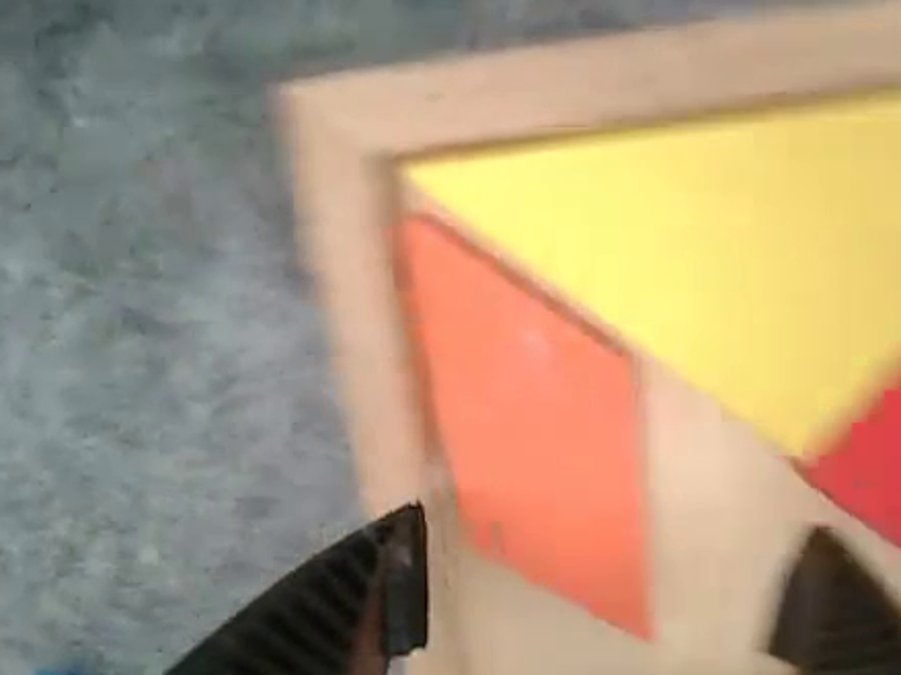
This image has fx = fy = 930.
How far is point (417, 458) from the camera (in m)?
0.13
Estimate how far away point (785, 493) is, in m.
0.14
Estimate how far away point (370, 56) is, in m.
0.12
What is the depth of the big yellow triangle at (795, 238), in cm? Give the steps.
Physical span ≈ 4.8 cm
Edge pixels: (776, 109), (825, 442)
Span in the image = √((825 − 776)² + (442 − 109)²) = 337 px
Distance = focal length × physical span ÷ span in the image = 930 × 4.8 ÷ 337 = 13.2 cm
